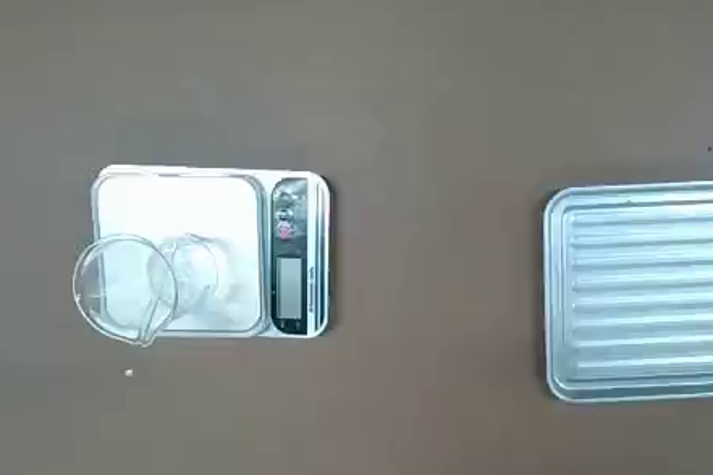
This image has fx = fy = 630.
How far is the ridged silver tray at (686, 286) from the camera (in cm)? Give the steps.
Actual size ≈ 19.8 cm
Edges: (684, 183), (692, 396)
Size in the image = sqrt((692 - 684)^2 + (396 - 183)^2) = 213 px
Depth = focal length * actual size / size in the image = 630 * 19.8 / 213 = 58.6 cm
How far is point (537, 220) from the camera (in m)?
0.568
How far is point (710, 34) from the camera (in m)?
0.540
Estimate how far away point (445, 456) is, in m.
0.607
